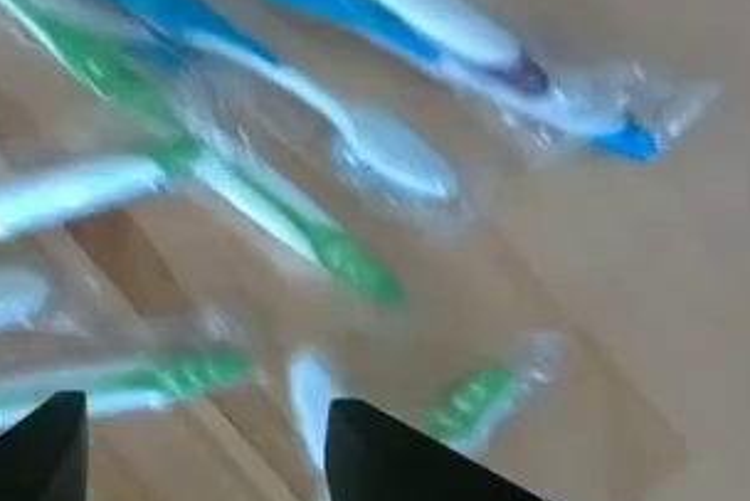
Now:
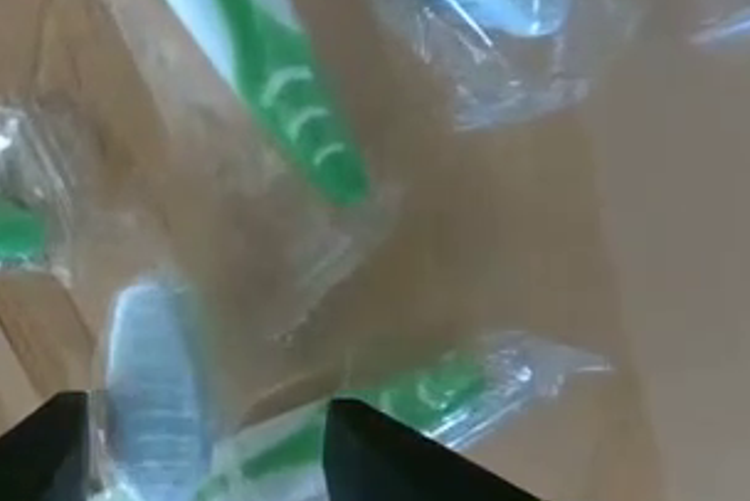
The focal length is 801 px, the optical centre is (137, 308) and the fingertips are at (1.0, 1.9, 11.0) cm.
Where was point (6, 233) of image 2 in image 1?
[226, 365]
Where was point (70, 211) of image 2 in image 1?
[255, 346]
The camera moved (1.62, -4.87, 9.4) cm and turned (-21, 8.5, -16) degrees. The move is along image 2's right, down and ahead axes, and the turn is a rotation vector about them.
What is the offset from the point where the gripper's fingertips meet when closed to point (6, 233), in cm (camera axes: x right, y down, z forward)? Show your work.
Match in image 1: (226, 365)
Lens distortion: small
Corrected for the turn = (226, 365) rotated by (21, -8.5, 16) degrees = (131, 75)
Shift in y = 75 - 233 = -158 px
Pixels from centre = 75 - 308 = -233 px
Depth = (focal length * move down - pixels from centre * move ahead) / shift = (801 * (-4.87) - (-233) * 9.4) / (-158) = (-3900.87 - (-2190.2)) / (-158) = -1710.67 / (-158) = 10.8 cm
Right of the camera = (x - centre x) * depth / focal length = (6 - 137) * 10.8 / 801 = -1.8 cm
Down from the camera = (y - centre y) * depth / focal length = (233 - 308) * 10.8 / 801 = -1.0 cm
Offset = (right, down, depth) - fingertips = (-1.8, -1.0, 10.8) - (1.0, 1.9, 11.0) = (-2.8, -2.9, -0.2) cm
Between the fingers? no
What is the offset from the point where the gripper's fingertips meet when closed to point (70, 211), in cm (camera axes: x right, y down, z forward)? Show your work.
Match in image 1: (255, 346)
Lens distortion: small
Corrected for the turn = (255, 346) rotated by (21, -8.5, 16) degrees = (165, 64)
Shift in y = 64 - 211 = -147 px
Pixels from centre = 64 - 308 = -244 px
Depth = (focal length * move down - pixels from centre * move ahead) / shift = (801 * (-4.87) - (-244) * 9.4) / (-147) = (-3900.87 - (-2293.6)) / (-147) = -1607.27 / (-147) = 10.9 cm
Right of the camera = (x - centre x) * depth / focal length = (70 - 137) * 10.9 / 801 = -0.9 cm
Down from the camera = (y - centre y) * depth / focal length = (211 - 308) * 10.9 / 801 = -1.3 cm
Offset = (right, down, depth) - fingertips = (-0.9, -1.3, 10.9) - (1.0, 1.9, 11.0) = (-1.9, -3.2, -0.1) cm
Between the fingers? no
